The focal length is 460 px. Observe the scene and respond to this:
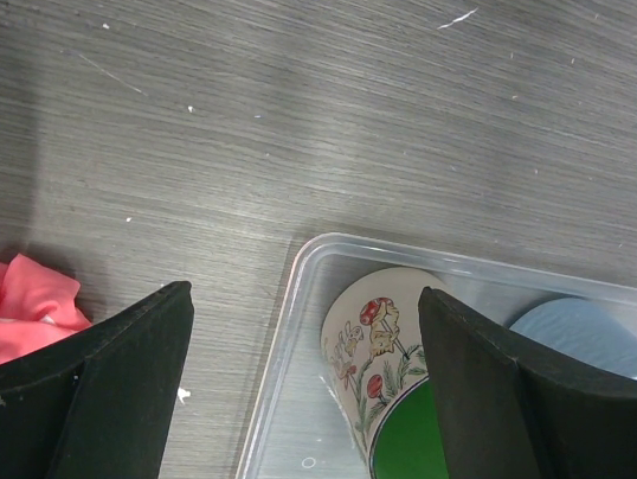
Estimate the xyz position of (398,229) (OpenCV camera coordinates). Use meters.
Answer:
(0.052, -0.007, 0.305)

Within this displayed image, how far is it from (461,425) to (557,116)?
256mm

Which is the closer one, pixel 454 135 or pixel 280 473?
pixel 454 135

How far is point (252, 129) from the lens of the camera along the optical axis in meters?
0.263

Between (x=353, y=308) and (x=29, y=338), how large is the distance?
177 millimetres

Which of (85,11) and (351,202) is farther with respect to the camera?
(351,202)

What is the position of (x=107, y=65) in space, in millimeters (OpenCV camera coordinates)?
(-109, -89, 236)

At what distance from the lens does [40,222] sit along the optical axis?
25.6cm

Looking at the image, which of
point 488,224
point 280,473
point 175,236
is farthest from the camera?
point 280,473

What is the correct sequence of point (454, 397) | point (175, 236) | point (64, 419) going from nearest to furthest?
point (64, 419) → point (454, 397) → point (175, 236)

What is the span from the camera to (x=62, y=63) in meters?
0.231

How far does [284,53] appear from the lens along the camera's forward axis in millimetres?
252

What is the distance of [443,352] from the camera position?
0.124 metres

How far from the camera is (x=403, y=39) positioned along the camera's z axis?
262 mm

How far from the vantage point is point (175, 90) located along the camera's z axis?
24.7 cm

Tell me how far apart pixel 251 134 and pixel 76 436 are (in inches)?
8.23

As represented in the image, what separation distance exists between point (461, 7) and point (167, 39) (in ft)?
0.536

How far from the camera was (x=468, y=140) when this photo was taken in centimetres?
29.3

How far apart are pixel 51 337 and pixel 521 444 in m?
0.232

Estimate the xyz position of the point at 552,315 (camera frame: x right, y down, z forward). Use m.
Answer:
(0.169, 0.055, 0.336)

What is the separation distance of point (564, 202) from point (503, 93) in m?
0.094

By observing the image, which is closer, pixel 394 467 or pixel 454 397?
pixel 454 397

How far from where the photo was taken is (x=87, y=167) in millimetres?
251
